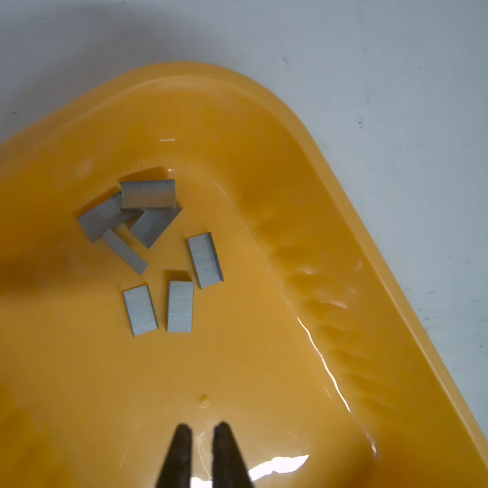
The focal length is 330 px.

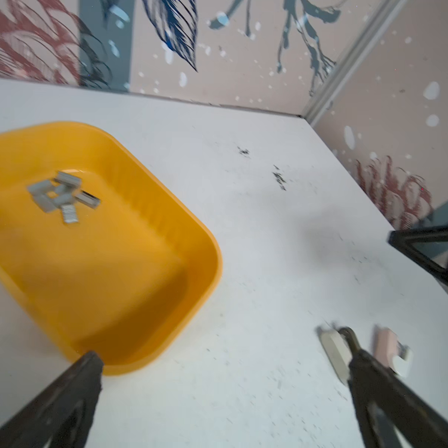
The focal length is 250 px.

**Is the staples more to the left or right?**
left

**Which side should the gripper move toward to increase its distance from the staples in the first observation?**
right

